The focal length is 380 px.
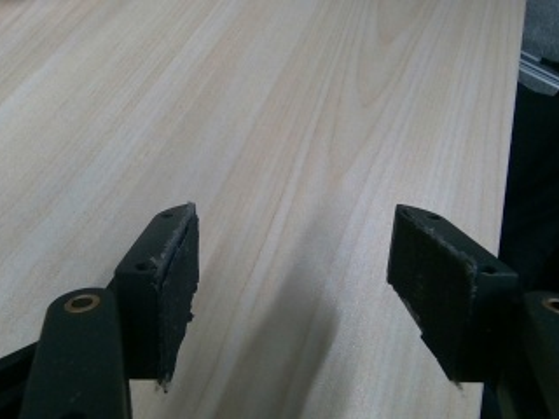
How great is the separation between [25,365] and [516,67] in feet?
0.762

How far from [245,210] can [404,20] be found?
13.4 centimetres

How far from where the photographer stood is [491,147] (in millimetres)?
170

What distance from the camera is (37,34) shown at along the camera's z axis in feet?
0.467

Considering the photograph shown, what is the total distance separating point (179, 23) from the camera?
0.159 m

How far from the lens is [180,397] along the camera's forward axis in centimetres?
10.7

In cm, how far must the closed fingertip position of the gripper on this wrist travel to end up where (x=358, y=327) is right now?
4.0

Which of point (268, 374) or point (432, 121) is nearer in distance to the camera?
point (268, 374)

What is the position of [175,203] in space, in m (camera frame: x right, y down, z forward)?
(-0.036, -0.002, 0.129)

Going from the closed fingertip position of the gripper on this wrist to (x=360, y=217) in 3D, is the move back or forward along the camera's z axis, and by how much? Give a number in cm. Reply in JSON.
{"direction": "forward", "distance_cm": 2.9}

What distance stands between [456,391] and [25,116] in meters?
0.174

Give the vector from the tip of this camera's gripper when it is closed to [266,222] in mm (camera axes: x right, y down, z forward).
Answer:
(-9, -3, 20)

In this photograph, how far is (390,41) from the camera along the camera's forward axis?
18.3 cm

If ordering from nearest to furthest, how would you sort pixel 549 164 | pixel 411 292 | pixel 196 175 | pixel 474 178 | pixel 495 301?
pixel 495 301
pixel 411 292
pixel 196 175
pixel 474 178
pixel 549 164

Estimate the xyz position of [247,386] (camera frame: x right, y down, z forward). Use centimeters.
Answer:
(-1.0, 5.3, 11.2)

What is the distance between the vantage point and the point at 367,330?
127mm

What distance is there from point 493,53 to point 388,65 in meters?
0.063

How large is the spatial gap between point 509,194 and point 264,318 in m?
0.217

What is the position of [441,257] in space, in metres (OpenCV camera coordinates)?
(0.033, 0.010, 0.079)

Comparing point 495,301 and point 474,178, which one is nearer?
point 495,301

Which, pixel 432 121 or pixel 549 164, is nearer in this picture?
pixel 432 121

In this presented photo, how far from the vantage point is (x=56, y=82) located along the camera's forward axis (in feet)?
0.447

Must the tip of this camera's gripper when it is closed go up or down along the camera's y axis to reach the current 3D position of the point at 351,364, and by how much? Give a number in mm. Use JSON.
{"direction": "down", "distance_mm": 42}

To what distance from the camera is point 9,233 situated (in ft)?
0.371

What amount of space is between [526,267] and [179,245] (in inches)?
9.11

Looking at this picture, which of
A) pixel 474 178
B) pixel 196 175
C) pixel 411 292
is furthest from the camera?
pixel 474 178

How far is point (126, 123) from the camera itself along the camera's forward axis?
136mm
